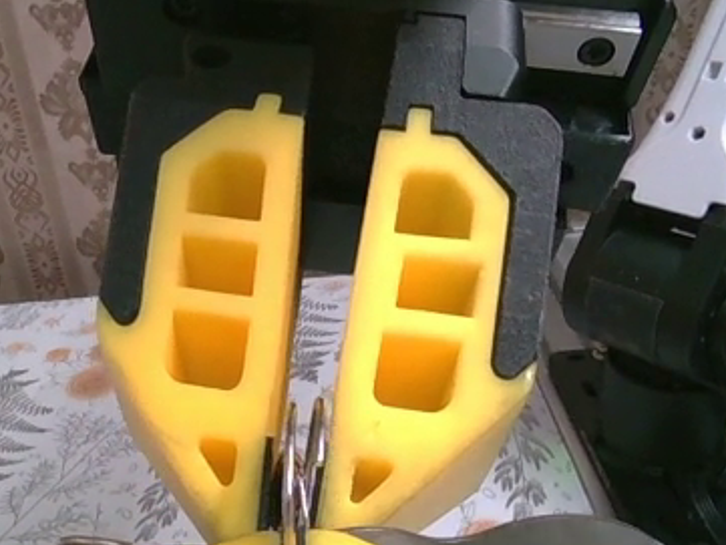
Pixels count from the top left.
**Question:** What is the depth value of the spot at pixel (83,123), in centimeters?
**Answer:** The spot at pixel (83,123) has a depth from the camera of 65.5cm.

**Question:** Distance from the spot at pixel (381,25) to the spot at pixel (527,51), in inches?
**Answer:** The actual distance between the spot at pixel (527,51) and the spot at pixel (381,25) is close to 1.2in.

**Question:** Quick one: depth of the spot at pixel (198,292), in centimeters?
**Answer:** The depth of the spot at pixel (198,292) is 10.7cm.

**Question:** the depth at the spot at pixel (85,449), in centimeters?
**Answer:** The distance between the lens and the spot at pixel (85,449) is 48.3cm.

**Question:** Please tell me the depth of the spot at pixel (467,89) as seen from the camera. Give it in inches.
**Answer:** The depth of the spot at pixel (467,89) is 4.7in.

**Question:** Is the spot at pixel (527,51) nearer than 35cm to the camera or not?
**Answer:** yes

